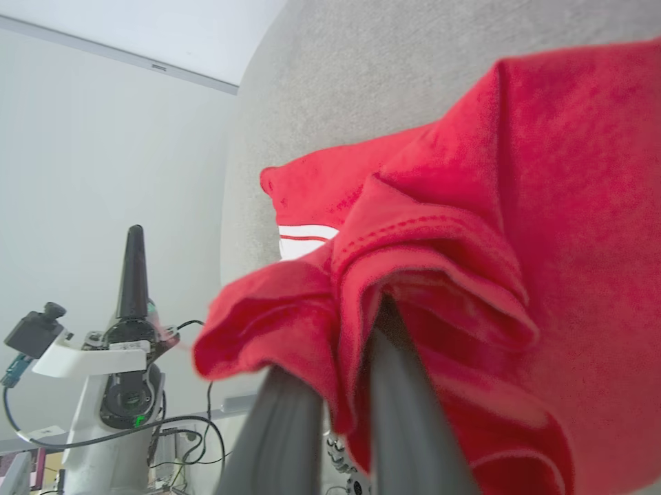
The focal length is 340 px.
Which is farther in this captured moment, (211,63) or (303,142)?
(211,63)

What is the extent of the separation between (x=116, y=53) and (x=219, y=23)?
32.7cm

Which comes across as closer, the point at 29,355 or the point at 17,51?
the point at 29,355

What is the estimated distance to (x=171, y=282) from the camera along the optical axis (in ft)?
2.774

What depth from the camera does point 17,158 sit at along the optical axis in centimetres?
71.7

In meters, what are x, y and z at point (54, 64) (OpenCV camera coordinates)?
(-0.623, -0.412, 0.749)

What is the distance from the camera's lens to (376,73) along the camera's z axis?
0.831 feet

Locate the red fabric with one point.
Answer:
[525,240]

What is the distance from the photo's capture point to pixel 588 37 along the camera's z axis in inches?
5.02

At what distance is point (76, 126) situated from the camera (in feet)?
2.522

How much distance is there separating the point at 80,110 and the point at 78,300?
1.422ft

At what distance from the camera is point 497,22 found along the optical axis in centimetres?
16.5

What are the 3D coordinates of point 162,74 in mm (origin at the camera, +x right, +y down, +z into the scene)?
(-448, -464, 901)

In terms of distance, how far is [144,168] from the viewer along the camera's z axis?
0.840 metres

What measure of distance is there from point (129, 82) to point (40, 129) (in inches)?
8.87

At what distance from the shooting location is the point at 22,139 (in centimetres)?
71.7

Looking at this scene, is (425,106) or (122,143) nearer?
(425,106)

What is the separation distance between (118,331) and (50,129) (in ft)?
2.285
